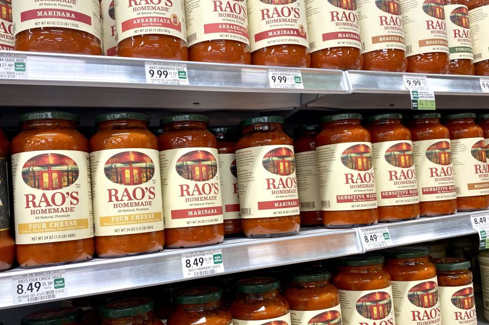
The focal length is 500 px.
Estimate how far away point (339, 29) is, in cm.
76.9
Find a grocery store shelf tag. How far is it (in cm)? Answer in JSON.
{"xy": [39, 287], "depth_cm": 56.7}
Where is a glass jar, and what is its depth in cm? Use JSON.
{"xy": [51, 191], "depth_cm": 59.6}
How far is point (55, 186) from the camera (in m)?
0.599
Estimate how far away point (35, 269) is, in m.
0.579
